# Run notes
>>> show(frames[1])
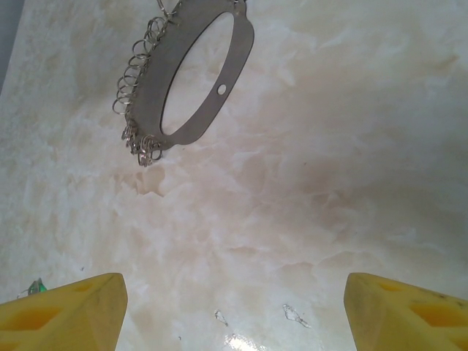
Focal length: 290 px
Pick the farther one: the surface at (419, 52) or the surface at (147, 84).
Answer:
The surface at (147, 84) is the more distant one.
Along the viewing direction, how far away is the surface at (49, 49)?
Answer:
Maybe 456 mm.
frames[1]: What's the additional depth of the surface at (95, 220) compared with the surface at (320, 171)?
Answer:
By about 126 mm.
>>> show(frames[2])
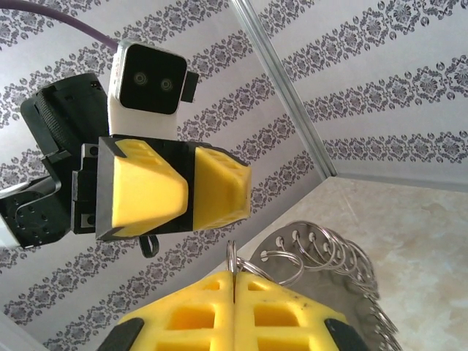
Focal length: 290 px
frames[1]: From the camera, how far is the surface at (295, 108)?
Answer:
That's 186 mm.
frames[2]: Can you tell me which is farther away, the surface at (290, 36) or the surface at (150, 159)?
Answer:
The surface at (290, 36).
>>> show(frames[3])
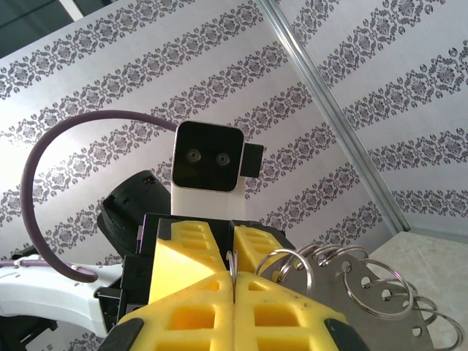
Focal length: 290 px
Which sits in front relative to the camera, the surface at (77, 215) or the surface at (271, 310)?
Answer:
The surface at (271, 310) is in front.
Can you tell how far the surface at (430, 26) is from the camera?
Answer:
I'd say 473 mm.
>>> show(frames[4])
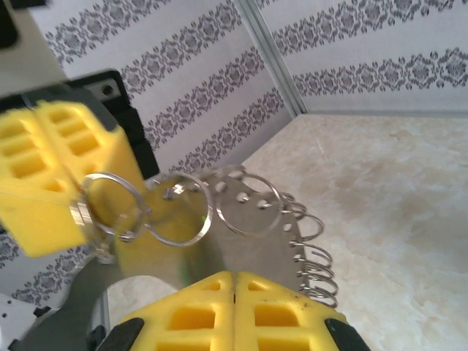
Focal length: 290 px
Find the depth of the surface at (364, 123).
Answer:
It's 637 mm away.
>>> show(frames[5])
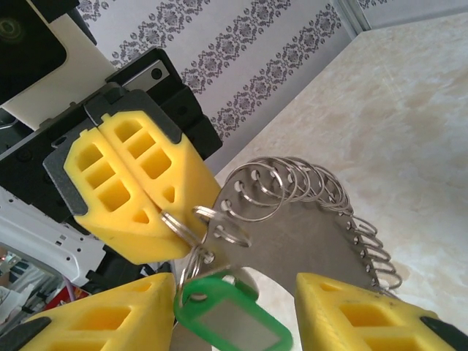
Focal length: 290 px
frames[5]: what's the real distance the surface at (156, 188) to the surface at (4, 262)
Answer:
I get 1458 mm.
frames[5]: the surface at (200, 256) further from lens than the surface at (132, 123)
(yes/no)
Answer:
no
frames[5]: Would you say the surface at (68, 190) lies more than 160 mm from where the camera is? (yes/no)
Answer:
no
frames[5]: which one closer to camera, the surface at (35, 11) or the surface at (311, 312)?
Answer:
The surface at (311, 312) is nearer the lens.
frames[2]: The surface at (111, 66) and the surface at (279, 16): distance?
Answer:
Around 437 mm, point to point.
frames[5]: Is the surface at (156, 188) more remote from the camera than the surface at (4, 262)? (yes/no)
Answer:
no
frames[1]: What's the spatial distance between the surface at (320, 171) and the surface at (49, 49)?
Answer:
493 mm
